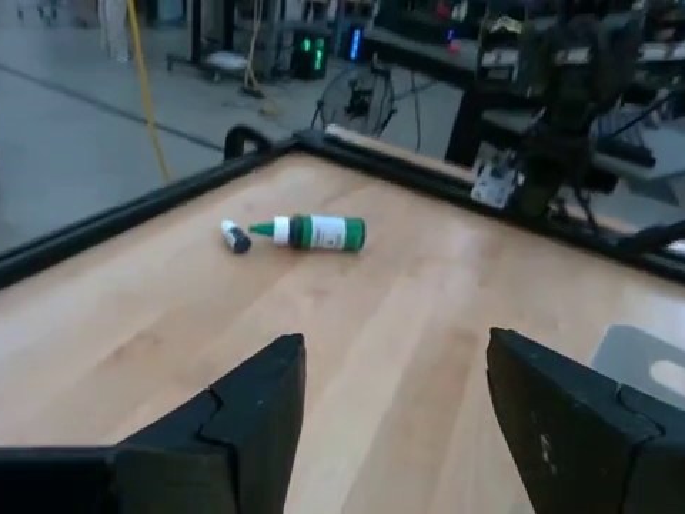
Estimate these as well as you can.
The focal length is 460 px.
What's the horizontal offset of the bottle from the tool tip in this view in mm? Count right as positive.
-46

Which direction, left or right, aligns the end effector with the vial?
left

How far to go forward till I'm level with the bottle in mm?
364

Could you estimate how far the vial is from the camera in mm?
461

